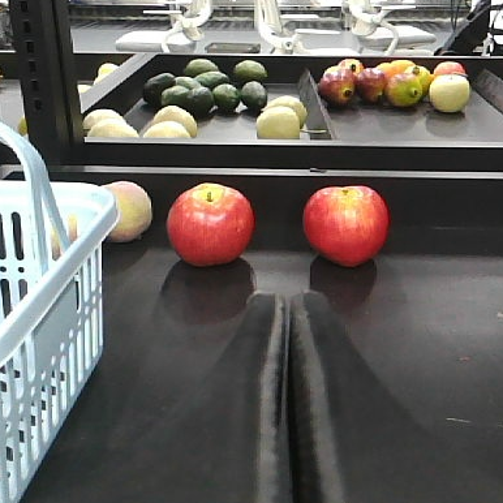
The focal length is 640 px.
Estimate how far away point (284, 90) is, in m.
1.536
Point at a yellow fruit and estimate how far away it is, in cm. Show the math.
Location: (134, 205)
Opposite edges: (126, 182), (130, 240)
Size in the image = √((130 - 126)² + (240 - 182)²) = 58 px
Physical size ≈ 7.2 cm
Distance = focal length × physical size / size in the image = 640 × 7.2 / 58 = 79.4 cm
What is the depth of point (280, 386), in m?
0.094
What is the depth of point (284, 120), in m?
1.050
